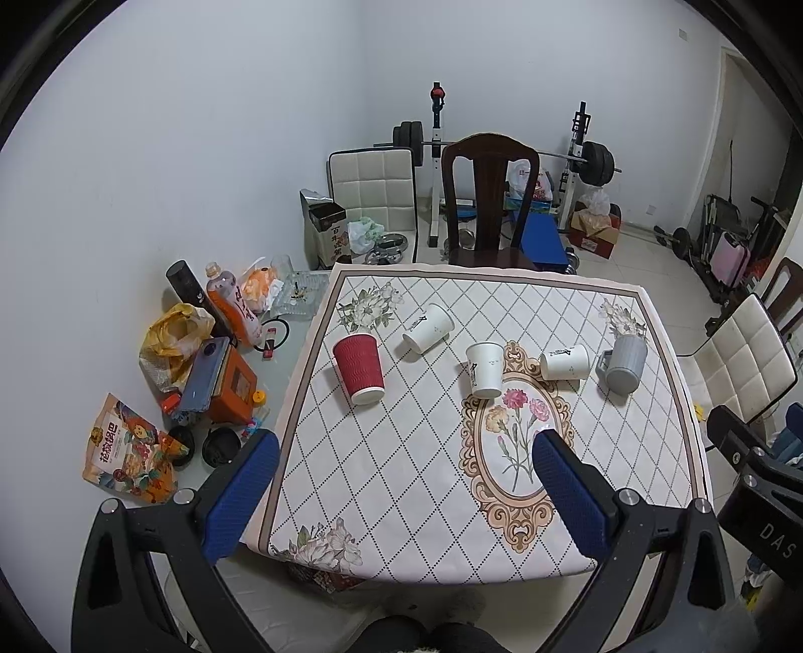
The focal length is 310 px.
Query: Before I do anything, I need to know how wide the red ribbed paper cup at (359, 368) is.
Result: 3.1 inches
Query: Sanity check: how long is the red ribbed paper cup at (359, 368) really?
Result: 5.1 inches
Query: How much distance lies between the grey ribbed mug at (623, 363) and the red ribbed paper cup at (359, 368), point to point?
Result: 19.9 inches
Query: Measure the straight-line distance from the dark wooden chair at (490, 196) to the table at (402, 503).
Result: 47.5 inches
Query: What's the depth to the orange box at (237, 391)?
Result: 20.4 inches
